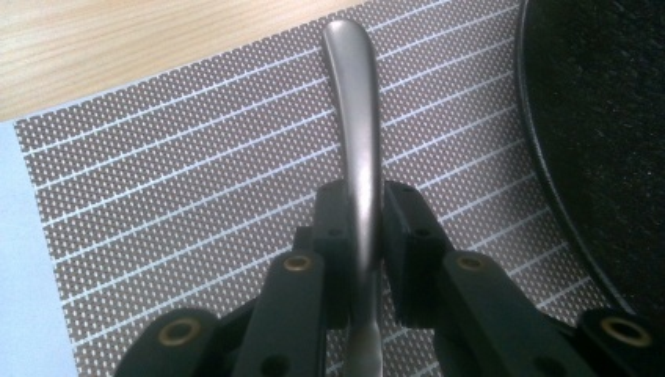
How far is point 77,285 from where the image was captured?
0.102 meters

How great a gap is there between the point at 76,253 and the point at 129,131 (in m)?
0.042

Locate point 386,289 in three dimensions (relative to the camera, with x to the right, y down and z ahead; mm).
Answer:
(14, 27, 90)

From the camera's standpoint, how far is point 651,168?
0.362 ft

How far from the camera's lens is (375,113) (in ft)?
0.347

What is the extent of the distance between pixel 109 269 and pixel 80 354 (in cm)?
2.4

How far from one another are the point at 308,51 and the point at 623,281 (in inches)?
4.71

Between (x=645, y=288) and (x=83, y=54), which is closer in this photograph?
(x=645, y=288)

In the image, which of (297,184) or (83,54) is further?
(83,54)

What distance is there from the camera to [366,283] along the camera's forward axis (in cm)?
8.8

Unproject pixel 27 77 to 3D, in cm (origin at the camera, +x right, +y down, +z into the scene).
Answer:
(-12.7, -4.6, 14.1)

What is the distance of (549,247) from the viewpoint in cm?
11.3

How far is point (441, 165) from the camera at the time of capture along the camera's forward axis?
4.65 inches

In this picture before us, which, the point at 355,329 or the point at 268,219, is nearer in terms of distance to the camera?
the point at 355,329

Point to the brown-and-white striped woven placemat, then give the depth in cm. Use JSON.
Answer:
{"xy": [181, 181], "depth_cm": 11.1}

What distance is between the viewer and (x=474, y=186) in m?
0.117

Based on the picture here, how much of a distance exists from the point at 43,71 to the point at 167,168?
85 mm

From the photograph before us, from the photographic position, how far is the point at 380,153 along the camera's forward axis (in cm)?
10.1
